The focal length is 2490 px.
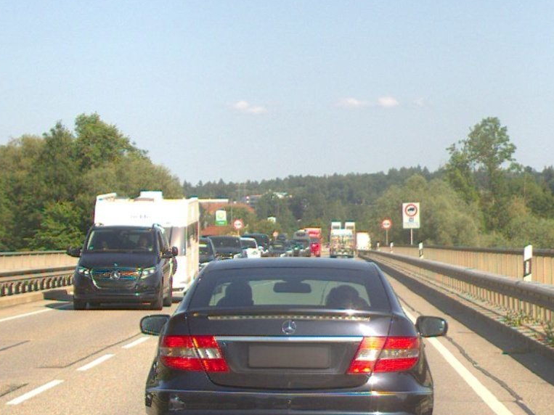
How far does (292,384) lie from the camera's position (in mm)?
13726

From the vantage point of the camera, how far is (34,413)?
2270 cm

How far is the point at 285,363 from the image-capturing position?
540 inches

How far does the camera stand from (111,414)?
892 inches

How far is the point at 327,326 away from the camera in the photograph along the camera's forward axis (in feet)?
45.3

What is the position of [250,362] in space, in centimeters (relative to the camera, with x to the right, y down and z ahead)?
(-14, 85, 1367)

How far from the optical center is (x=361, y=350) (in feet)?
44.9

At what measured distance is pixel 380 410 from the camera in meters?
13.7

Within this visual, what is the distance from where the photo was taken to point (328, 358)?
1367cm

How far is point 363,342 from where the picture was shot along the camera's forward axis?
13680 millimetres
